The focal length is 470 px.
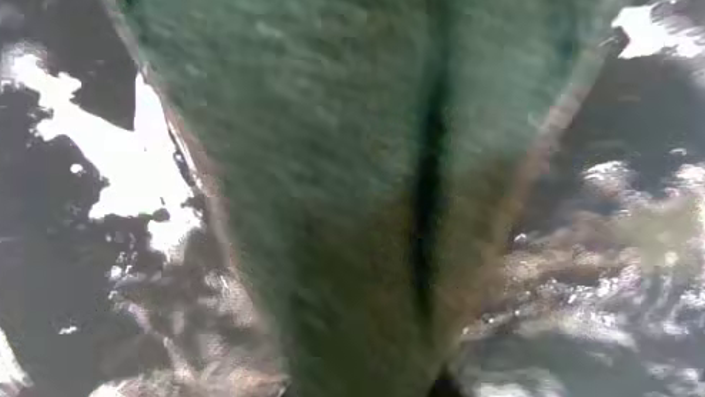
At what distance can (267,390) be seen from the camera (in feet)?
0.219

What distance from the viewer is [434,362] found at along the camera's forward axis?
0.077 metres

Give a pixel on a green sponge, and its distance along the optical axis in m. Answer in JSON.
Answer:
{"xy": [367, 137], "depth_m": 0.071}

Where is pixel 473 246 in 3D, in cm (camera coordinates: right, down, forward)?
(2.0, 0.8, 7.7)

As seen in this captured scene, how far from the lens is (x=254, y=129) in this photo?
2.80 inches

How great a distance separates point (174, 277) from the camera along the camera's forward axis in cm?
8.3

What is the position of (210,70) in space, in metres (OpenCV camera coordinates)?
(-0.021, -0.019, 0.067)

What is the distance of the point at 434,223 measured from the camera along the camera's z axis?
0.075m

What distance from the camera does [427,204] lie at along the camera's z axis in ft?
0.244

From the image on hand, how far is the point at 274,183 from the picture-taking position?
74 mm

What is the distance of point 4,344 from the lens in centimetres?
9.3

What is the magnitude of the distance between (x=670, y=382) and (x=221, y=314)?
91mm

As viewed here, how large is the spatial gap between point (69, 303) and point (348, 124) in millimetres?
62

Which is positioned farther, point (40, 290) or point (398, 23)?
point (40, 290)

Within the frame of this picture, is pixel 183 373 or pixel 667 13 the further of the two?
pixel 183 373

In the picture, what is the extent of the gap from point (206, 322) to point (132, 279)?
15 millimetres

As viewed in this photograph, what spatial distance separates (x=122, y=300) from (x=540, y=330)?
3.05 inches
